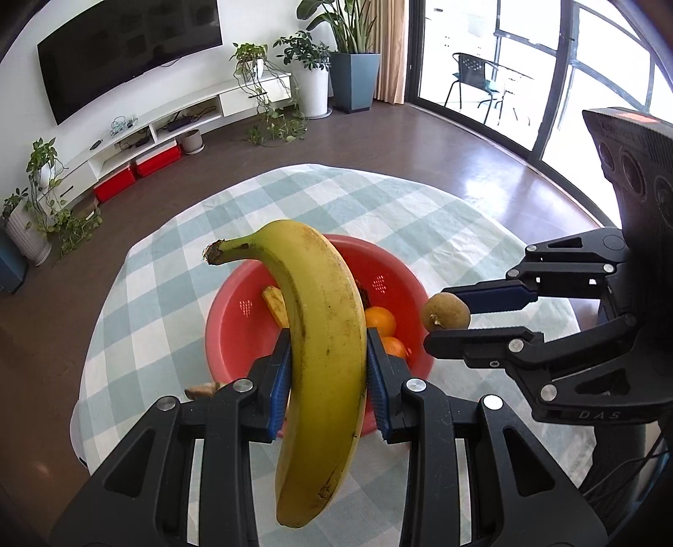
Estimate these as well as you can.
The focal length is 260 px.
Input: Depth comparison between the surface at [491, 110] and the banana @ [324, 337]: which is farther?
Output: The surface at [491, 110]
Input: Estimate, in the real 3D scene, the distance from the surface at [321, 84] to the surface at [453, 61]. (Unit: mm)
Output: About 1400 millimetres
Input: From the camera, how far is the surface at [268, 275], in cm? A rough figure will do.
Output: About 25 centimetres
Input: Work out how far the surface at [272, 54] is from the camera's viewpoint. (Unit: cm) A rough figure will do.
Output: About 143 centimetres
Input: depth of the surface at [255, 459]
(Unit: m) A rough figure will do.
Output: About 0.18 metres
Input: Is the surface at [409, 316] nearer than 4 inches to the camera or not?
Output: No
